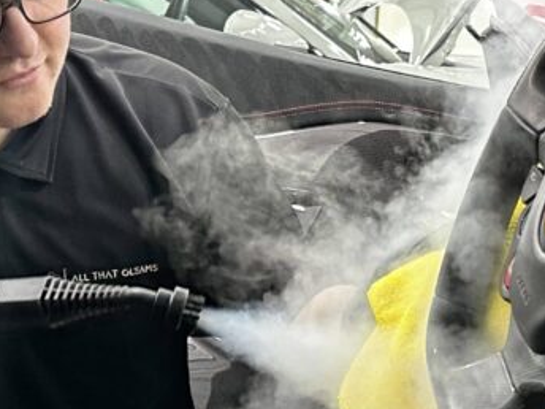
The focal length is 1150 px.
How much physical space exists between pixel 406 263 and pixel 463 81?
63 centimetres

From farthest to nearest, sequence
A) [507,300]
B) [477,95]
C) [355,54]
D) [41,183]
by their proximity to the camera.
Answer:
[355,54] > [477,95] > [41,183] > [507,300]

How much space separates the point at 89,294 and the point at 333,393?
0.38m

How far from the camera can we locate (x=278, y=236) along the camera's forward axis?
1456mm

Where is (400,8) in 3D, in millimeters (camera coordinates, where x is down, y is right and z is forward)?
(-341, 223, 2018)

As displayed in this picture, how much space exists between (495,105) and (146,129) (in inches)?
23.8

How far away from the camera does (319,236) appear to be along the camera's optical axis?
1.57m

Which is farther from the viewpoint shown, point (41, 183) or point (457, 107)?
point (457, 107)

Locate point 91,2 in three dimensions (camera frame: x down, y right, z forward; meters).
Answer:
(-0.34, -0.30, 1.95)

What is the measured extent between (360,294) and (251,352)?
20 centimetres

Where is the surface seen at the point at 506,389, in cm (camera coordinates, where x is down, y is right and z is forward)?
(14, 18, 88)

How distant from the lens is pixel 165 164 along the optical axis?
1.32 metres

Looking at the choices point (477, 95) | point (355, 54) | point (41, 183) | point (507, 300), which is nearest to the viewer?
point (507, 300)

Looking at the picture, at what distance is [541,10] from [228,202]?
437mm

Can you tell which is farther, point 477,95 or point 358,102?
point 358,102

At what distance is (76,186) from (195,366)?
360 mm

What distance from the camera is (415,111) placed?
2.06 metres

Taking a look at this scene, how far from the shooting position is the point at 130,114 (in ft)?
4.27

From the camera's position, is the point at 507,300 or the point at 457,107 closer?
the point at 507,300

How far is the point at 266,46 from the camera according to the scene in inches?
89.4

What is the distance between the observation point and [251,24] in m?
2.29

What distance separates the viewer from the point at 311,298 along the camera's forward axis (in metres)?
1.45

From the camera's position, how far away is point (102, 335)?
50.7 inches
